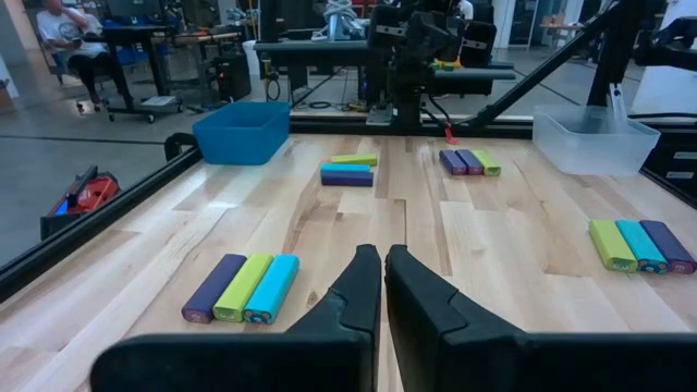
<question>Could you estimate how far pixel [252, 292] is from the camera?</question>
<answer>30.6 centimeters.</answer>
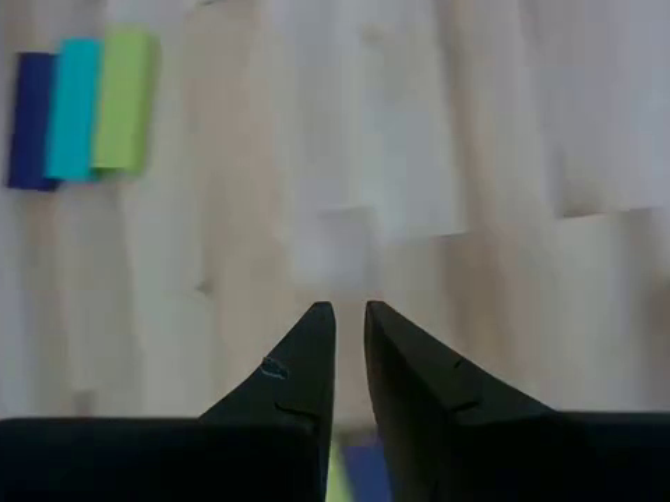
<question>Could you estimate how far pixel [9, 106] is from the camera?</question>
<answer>25.2 centimeters.</answer>
